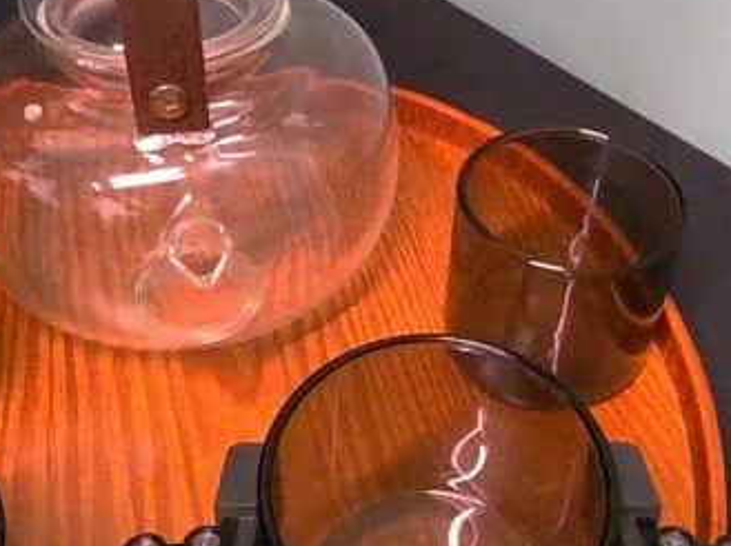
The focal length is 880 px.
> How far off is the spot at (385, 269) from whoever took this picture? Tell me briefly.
31.1 centimeters, roughly.
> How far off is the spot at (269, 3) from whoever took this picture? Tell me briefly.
26.3 centimeters, roughly.
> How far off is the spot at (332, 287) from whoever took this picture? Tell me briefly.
27.8 centimeters, roughly.
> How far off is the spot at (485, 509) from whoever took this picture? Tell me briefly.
20.2 centimeters, roughly.
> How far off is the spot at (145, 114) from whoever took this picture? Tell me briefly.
21.8 centimeters, roughly.
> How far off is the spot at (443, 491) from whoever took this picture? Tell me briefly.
20.6 centimeters, roughly.
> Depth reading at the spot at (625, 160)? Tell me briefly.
26.4 centimeters from the camera.
